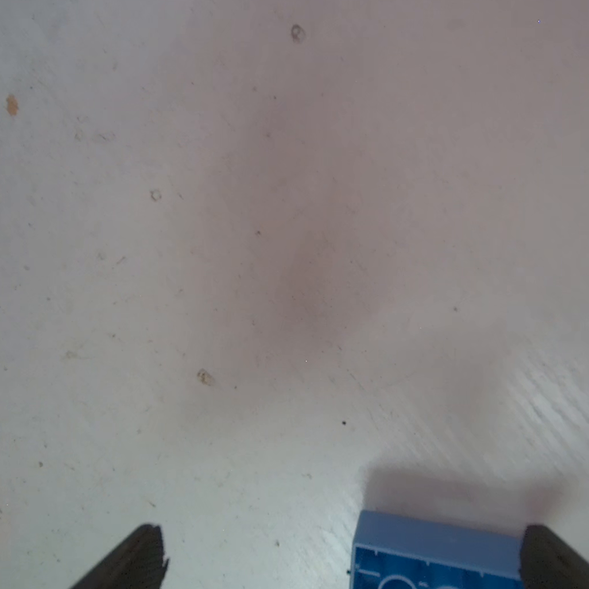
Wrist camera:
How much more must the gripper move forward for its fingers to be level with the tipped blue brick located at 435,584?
0.5 inches
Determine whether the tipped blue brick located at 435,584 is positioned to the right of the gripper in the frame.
yes
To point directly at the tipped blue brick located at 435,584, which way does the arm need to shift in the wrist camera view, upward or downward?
down
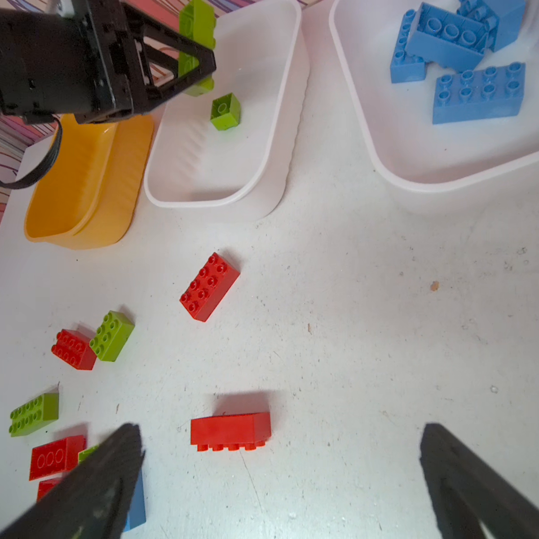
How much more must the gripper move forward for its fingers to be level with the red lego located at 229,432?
4.1 inches
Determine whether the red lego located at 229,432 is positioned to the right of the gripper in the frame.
no
